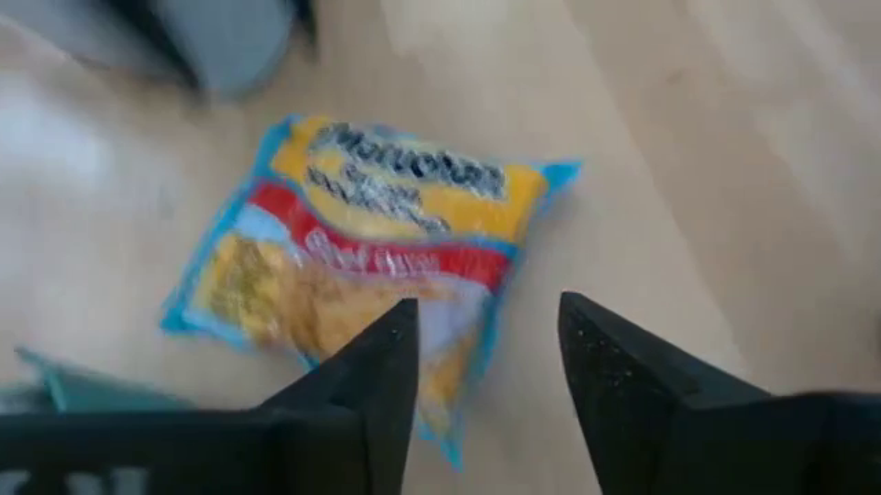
- What distance along the pointing axis separates the jaws from the packet at pixel 364,261, in millimetres?
- 70 mm
- How much do the fingers need to go left or right to get in line with the packet at pixel 364,261, in millimetres?
- Left 41 mm
